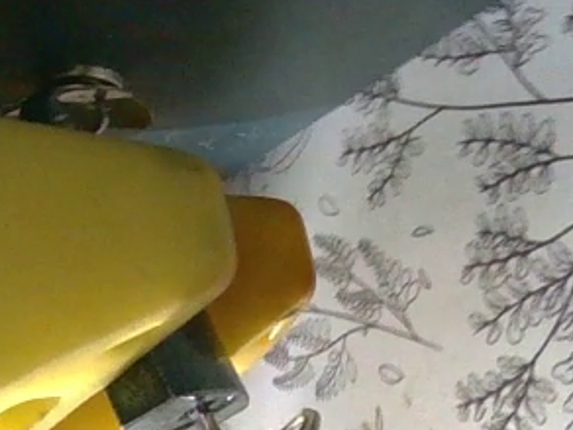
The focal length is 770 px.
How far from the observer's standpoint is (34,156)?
77 millimetres

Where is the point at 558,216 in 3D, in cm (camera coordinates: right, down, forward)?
(3.8, 0.0, 10.8)

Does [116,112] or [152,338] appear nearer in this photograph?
[152,338]

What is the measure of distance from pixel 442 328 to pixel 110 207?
0.069m

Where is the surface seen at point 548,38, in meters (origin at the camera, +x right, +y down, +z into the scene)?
(0.037, -0.025, 0.110)

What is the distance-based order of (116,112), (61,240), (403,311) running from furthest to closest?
(403,311) → (116,112) → (61,240)

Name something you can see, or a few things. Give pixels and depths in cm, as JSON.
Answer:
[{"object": "padlock", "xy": [175, 379], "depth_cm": 8.9}]

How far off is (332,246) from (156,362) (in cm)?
7.3

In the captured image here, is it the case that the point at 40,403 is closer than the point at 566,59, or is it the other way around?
the point at 40,403

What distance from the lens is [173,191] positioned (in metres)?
0.084

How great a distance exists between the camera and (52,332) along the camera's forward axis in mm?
73

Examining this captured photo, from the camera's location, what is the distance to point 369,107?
0.480ft

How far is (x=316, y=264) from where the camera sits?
162mm

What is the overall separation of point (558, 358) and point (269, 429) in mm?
89

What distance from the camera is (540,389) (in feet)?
0.363

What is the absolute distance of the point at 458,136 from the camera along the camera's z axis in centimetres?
12.6

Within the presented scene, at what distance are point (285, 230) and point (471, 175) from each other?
0.103 feet

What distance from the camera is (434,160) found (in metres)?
0.131
